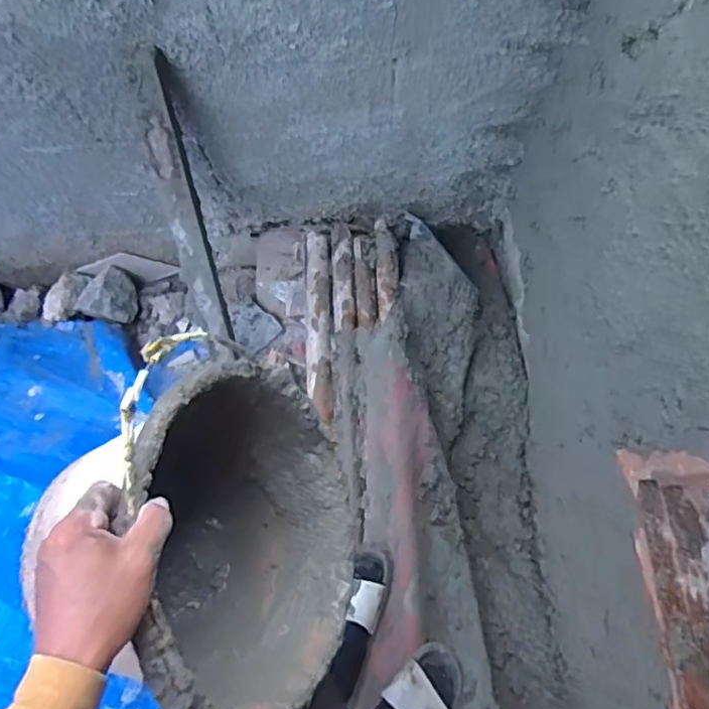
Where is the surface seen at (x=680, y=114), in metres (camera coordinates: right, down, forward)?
(0.372, -0.276, 0.636)

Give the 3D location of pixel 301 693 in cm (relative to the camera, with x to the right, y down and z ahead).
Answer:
(-4.3, 26.7, 53.7)

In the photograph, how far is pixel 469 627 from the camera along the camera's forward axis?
1.260m

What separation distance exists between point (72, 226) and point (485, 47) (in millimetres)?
1126

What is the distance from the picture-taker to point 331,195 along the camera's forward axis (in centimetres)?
139.1

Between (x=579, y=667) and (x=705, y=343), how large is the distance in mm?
807

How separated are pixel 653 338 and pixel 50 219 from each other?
1.374 metres

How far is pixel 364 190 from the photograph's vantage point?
4.531ft

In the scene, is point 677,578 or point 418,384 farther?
point 418,384

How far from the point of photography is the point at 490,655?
130.0 centimetres

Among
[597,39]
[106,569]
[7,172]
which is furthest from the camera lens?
[7,172]

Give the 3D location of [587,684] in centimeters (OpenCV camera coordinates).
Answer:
(41.8, 57.1, 118.0)

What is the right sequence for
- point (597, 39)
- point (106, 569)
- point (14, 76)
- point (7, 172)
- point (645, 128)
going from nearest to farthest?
point (106, 569) < point (645, 128) < point (597, 39) < point (14, 76) < point (7, 172)

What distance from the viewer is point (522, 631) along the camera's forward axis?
1.332m

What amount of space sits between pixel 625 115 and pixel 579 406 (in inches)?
20.11

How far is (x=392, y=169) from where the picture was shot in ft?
4.277

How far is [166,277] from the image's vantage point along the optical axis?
5.840 ft

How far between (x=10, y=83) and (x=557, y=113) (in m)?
0.972

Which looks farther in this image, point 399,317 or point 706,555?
point 399,317

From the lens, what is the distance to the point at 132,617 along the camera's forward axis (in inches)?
15.25

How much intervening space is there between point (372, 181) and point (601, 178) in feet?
1.987

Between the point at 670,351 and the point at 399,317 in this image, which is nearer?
the point at 670,351

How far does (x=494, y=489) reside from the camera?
143.7cm
